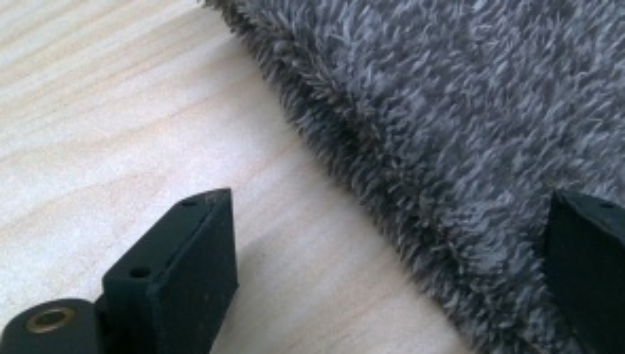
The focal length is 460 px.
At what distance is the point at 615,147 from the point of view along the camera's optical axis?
3.74 inches

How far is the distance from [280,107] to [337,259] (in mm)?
45

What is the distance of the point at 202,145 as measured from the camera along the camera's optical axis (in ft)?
0.402

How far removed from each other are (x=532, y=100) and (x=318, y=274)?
0.203 feet

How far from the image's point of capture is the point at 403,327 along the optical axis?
101 mm

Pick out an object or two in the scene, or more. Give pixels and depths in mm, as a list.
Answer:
- towel [537,79]: 100 mm

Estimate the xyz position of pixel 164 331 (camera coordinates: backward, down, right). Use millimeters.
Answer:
(-64, 21, -20)

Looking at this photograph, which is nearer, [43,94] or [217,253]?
[217,253]

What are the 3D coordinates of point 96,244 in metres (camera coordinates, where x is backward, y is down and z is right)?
(-0.112, 0.016, -0.051)

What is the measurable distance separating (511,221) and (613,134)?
0.107 ft

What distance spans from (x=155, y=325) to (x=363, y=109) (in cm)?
5.5

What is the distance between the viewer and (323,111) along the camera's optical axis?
0.101 meters

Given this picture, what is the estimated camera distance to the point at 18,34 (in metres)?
0.139

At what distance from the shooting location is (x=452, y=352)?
0.099m

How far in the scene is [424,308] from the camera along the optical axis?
0.338 feet

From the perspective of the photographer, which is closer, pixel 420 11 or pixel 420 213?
pixel 420 213

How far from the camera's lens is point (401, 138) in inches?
3.62

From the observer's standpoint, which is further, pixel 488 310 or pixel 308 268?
pixel 308 268
